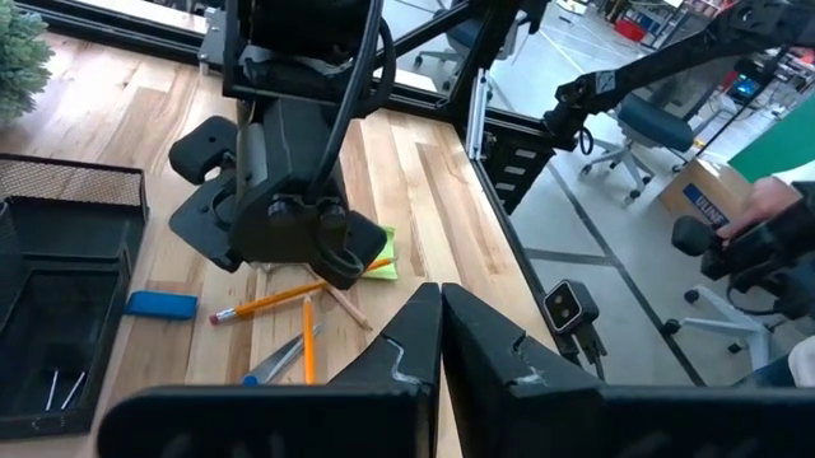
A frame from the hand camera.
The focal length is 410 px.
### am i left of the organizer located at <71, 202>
no

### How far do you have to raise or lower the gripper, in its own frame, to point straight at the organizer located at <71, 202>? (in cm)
down: 4 cm

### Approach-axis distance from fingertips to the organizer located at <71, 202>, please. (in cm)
~24 cm

